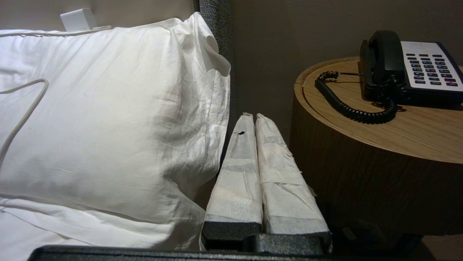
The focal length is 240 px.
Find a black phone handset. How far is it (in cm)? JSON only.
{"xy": [381, 54], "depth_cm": 42.8}
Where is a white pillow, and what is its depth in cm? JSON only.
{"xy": [111, 158], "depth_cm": 26.5}
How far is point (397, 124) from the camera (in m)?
0.379
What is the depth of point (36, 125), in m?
0.289
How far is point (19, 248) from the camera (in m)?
0.241
